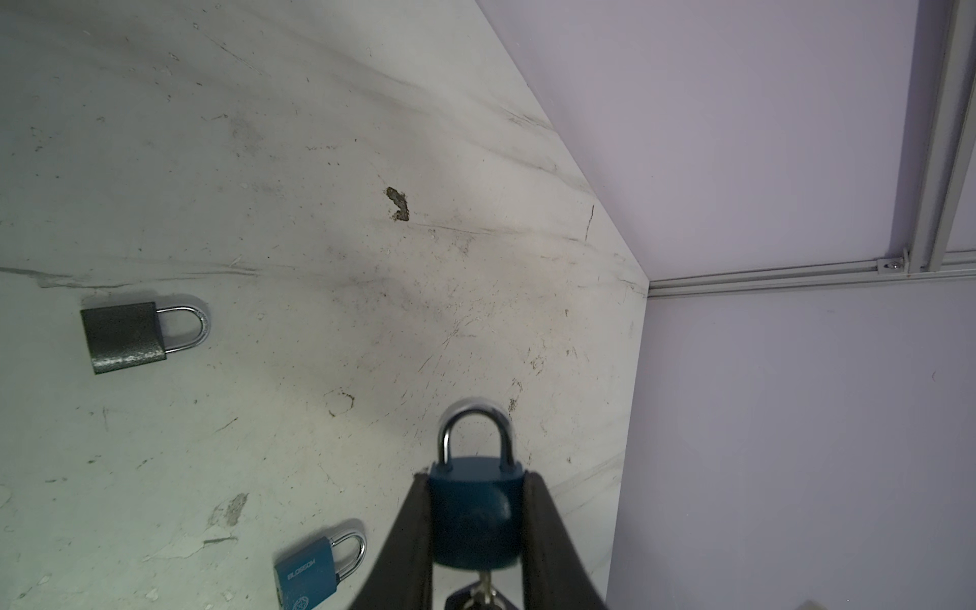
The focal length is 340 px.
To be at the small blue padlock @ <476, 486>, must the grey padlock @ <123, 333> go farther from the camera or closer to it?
closer

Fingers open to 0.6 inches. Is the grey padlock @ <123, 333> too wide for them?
Yes

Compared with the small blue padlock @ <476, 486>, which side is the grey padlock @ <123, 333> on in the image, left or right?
left

